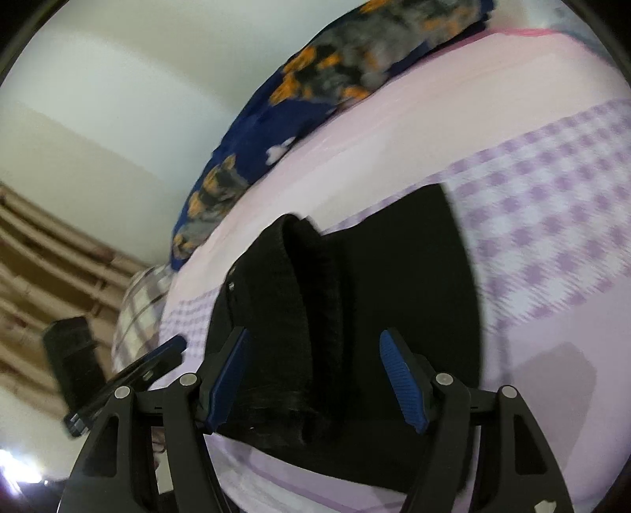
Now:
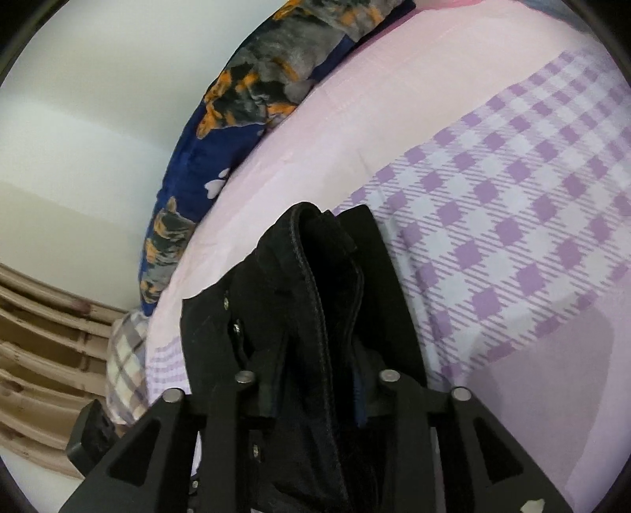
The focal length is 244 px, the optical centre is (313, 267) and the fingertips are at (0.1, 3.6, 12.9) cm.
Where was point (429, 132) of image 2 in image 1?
[497, 140]
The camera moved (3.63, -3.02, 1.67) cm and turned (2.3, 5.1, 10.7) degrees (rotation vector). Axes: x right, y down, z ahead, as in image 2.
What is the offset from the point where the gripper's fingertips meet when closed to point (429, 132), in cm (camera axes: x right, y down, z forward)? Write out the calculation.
Match in image 1: (497, 140)
Lens distortion: too large to triangulate
Depth ≈ 14.0 cm
Right of the camera ≈ 8.3 cm
Down from the camera ≈ -9.6 cm
Offset = (right, down, depth) − fingertips = (8.3, -9.6, 14.0) − (0.1, 3.6, 12.9) = (8.2, -13.2, 1.1) cm
Is that point where the fingertips would close? no
